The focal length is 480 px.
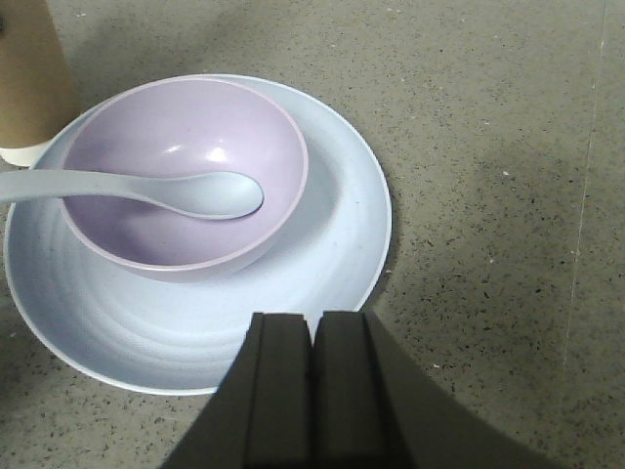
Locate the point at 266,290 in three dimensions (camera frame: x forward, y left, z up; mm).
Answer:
(283, 28, -41)

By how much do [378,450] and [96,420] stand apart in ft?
0.721

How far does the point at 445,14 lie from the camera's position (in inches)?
17.94

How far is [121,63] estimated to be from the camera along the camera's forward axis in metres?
0.394

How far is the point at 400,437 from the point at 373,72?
0.371 meters

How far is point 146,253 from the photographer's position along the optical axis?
0.281 meters

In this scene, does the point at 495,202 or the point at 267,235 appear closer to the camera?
the point at 267,235

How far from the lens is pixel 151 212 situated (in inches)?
11.85

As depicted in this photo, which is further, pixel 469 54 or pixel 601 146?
pixel 469 54

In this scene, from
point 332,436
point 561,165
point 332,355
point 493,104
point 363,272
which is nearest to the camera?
point 332,436

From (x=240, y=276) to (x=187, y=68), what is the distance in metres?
0.199

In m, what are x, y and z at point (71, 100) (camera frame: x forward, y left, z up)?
(0.320, 0.159, 0.079)

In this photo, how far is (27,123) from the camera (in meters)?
0.299

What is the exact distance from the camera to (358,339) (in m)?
0.102

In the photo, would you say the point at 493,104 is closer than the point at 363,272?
No

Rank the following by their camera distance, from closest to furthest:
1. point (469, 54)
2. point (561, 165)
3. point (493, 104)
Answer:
point (561, 165) < point (493, 104) < point (469, 54)

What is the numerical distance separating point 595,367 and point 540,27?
1.045 feet

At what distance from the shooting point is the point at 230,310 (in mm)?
275

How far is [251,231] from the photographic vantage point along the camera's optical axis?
30.0cm

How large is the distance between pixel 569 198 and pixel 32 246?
346mm

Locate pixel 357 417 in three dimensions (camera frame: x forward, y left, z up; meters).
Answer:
(0.079, -0.007, -0.032)

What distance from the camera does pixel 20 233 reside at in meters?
0.278

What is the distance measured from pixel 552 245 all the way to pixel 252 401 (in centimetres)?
29.2
